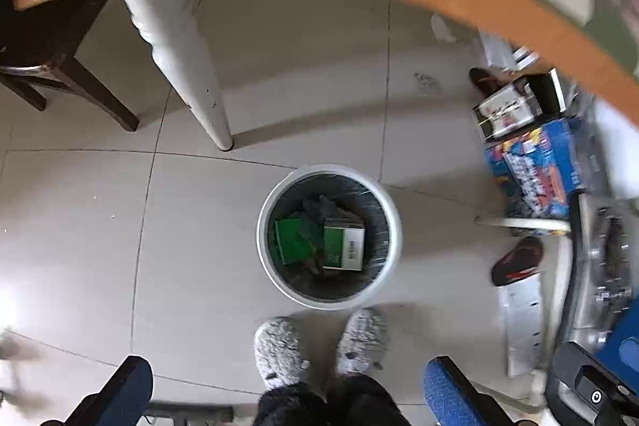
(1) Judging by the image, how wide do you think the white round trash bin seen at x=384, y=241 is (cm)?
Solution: 25.0 cm
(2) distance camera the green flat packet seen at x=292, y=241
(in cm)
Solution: 64.8 cm
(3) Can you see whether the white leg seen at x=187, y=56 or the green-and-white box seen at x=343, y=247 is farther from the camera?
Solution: the green-and-white box
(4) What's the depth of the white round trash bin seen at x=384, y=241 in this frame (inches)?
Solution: 23.5 in
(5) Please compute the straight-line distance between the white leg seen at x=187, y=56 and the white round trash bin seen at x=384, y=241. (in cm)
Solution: 45.3 cm
